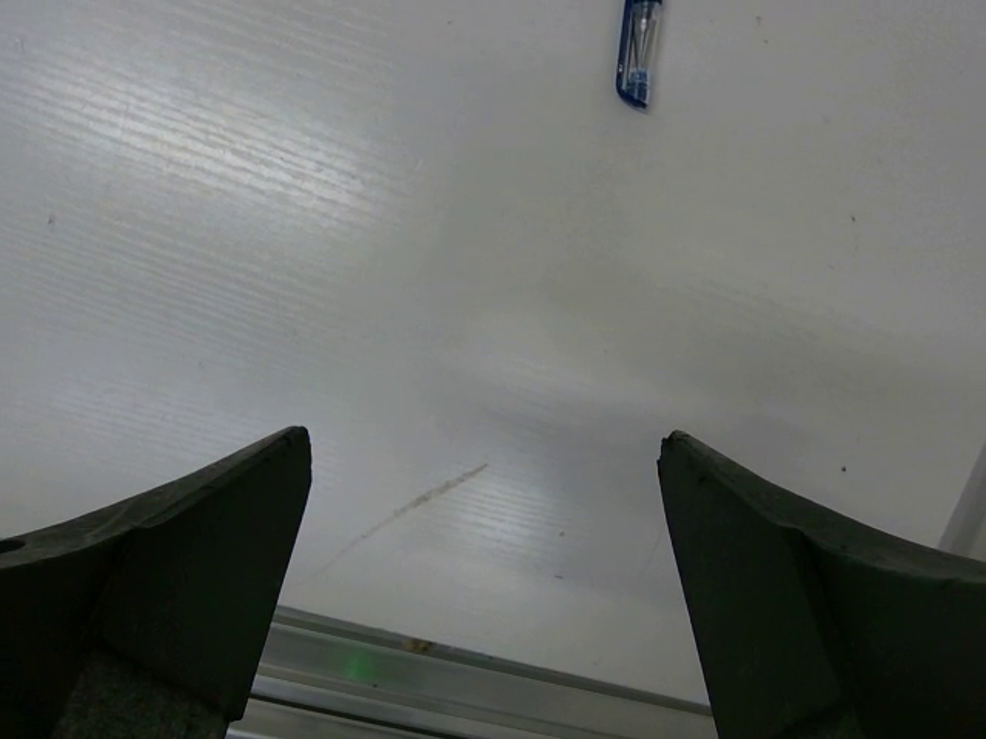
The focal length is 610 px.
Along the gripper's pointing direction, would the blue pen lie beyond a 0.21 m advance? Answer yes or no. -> no
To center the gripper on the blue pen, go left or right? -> right
